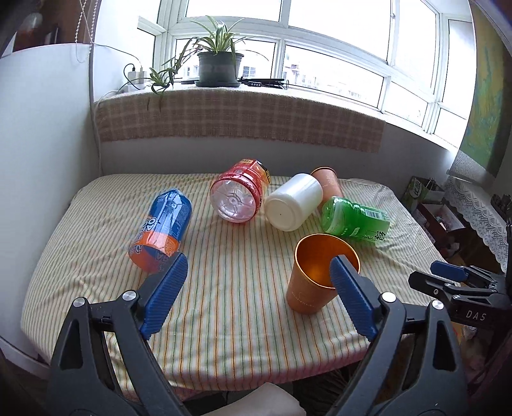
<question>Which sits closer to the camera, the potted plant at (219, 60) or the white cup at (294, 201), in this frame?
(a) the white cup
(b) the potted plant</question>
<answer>(a) the white cup</answer>
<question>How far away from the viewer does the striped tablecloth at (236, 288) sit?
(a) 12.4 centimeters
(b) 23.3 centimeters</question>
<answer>(b) 23.3 centimeters</answer>
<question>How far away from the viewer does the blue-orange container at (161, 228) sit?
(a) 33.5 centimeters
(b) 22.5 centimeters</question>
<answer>(b) 22.5 centimeters</answer>
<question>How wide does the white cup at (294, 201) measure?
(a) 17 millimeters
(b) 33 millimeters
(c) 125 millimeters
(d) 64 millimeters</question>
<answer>(d) 64 millimeters</answer>
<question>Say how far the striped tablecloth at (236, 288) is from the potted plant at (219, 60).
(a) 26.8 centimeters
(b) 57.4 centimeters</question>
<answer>(b) 57.4 centimeters</answer>
